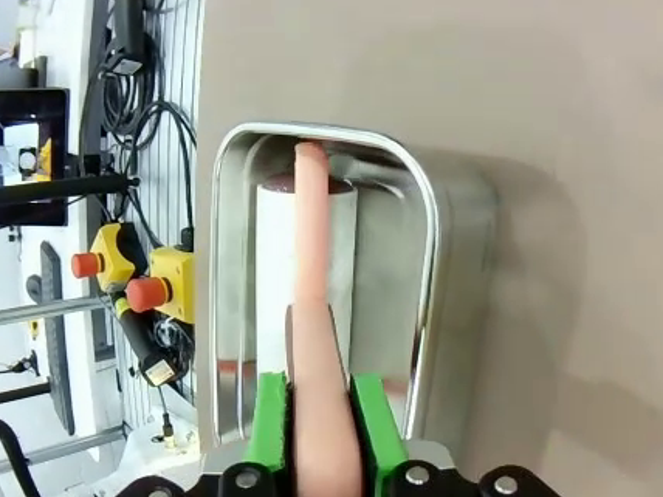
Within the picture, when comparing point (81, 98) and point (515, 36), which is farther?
point (81, 98)

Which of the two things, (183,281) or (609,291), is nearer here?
(609,291)

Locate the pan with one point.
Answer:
(428, 223)

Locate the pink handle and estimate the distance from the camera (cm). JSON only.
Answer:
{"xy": [312, 304], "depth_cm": 17.3}

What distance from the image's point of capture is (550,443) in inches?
8.03

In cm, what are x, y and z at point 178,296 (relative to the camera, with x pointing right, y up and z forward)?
(-17.3, -5.4, 61.9)

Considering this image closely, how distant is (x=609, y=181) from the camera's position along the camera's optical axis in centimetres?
17.8

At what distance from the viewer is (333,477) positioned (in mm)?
111

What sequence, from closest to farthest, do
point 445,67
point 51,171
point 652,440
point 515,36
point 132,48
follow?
point 652,440 → point 515,36 → point 445,67 → point 132,48 → point 51,171

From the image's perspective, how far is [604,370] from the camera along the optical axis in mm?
186

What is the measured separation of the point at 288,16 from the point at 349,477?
0.253 metres

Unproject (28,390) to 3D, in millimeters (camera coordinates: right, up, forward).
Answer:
(-787, -365, 1276)

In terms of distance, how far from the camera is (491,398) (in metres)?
0.224

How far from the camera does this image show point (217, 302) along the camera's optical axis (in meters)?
0.271

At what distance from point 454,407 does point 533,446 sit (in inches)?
1.49

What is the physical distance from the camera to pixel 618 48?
0.168 meters

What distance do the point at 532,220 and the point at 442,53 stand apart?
0.080m

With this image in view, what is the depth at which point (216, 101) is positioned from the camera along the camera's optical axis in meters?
0.351
